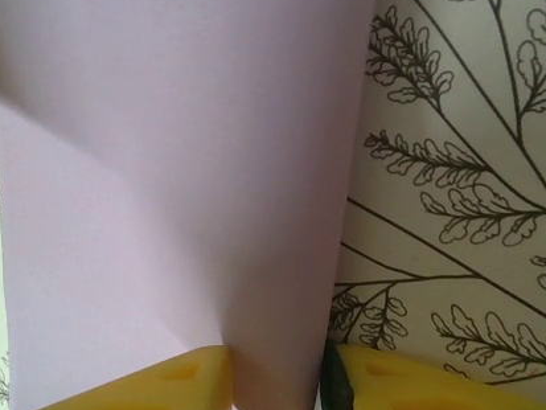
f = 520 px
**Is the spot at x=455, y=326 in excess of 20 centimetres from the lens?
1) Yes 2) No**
2) No

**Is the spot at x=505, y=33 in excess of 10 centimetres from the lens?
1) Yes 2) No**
2) No

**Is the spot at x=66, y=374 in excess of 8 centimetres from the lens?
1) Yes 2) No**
1) Yes

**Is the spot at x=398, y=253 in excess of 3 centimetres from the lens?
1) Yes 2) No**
1) Yes

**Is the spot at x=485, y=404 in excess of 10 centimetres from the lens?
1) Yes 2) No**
2) No

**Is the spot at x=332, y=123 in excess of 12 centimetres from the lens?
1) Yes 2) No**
2) No

